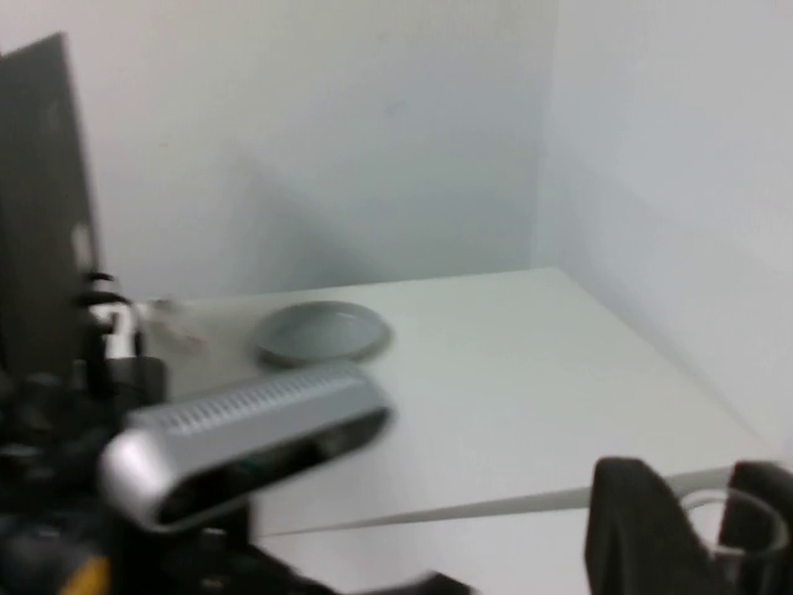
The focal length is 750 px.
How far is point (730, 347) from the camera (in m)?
0.755
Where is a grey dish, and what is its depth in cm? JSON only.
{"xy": [306, 334], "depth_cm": 96.2}
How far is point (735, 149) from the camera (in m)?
0.713
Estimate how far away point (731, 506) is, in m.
0.112
